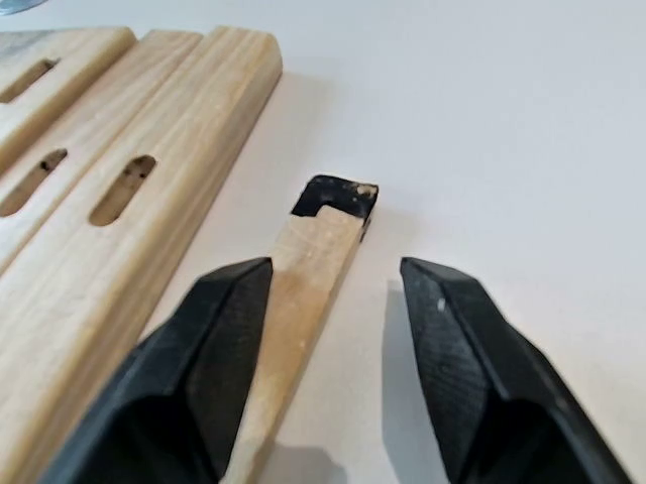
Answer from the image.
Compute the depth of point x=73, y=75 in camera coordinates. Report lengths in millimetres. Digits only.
136
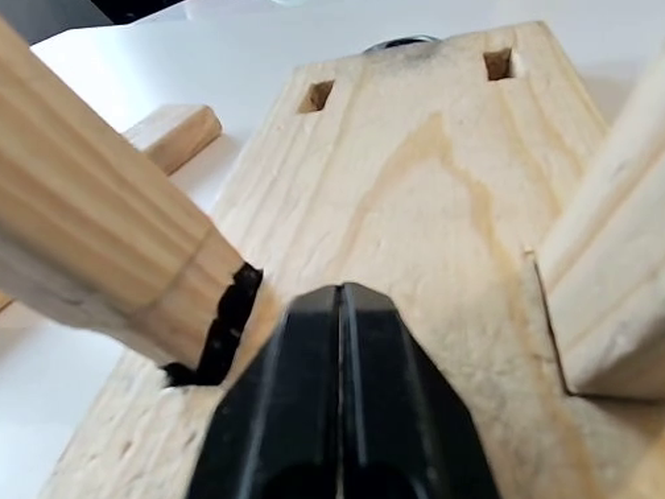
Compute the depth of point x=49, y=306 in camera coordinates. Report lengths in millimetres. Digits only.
80
